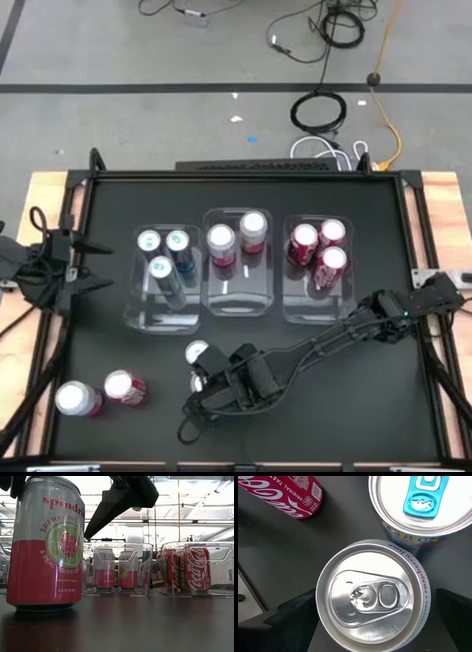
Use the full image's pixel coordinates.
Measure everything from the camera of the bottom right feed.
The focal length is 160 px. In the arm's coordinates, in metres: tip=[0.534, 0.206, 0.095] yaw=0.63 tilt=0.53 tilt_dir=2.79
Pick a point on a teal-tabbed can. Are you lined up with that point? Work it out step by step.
Teal-tabbed can: at (434, 503)
Spot straight below the gripper: (379, 592)
Offset right in the picture ≈ 0.033 m
Offset up in the picture ≈ 0.042 m
Picture right, in the arm's axes = (cos(yaw), sin(yaw)) = (cos(0.63), sin(0.63)) = (0.808, 0.589)
Picture up, in the arm's axes = (-sin(yaw), cos(yaw)) = (-0.589, 0.808)
Move = offset right * picture right + offset up * picture up = 0.033 * (0.808, 0.589) + 0.042 * (-0.589, 0.808) = (0.002, 0.053) m
Target = tip + move = (0.534, 0.206) + (0.002, 0.053) = (0.536, 0.259) m
Length of the move = sqrt(0.002^2 + 0.053^2) = 0.053 m
Lined up (within 0.02 m)? 0.053 >= 0.02, so no
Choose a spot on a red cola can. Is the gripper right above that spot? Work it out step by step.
Red cola can: at (276, 493)
Spot straight below the gripper: (379, 592)
Offset right in the picture ≈ -0.115 m
Offset up in the picture ≈ 0.097 m
Picture right, in the arm's axes = (cos(yaw), sin(yaw)) = (cos(0.63), sin(0.63)) = (0.808, 0.589)
Picture up, in the arm's axes = (-sin(yaw), cos(yaw)) = (-0.589, 0.808)
Move = offset right * picture right + offset up * picture up = -0.115 * (0.808, 0.589) + 0.097 * (-0.589, 0.808) = (-0.150, 0.011) m
Target = tip + move = (0.534, 0.206) + (-0.150, 0.011) = (0.384, 0.217) m
Length of the move = sqrt((-0.150)^2 + 0.011^2) = 0.150 m
Lined up (within 0.02 m)? 0.150 >= 0.02, so no
